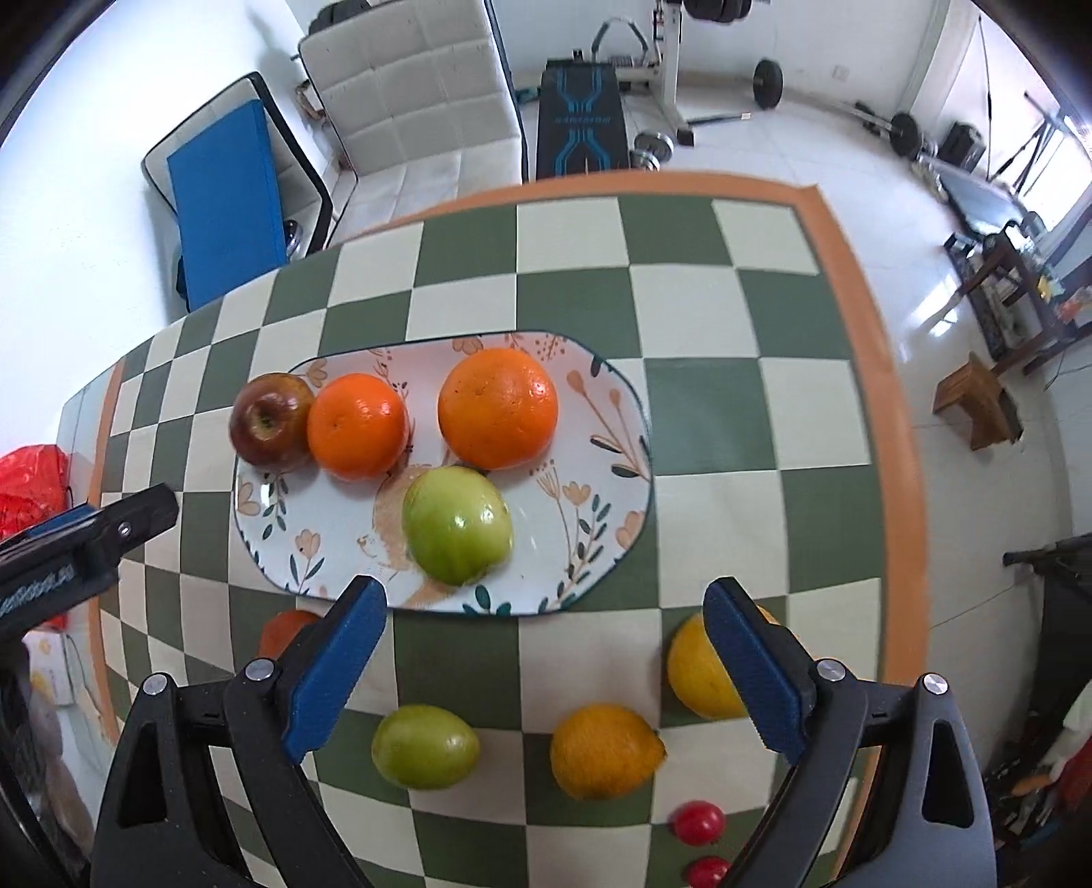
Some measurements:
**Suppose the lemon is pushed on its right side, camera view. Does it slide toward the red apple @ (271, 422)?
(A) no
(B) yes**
(B) yes

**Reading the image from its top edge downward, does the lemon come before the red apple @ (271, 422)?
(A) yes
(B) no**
(B) no

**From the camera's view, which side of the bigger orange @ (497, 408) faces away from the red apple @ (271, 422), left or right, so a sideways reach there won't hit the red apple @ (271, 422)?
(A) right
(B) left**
(A) right

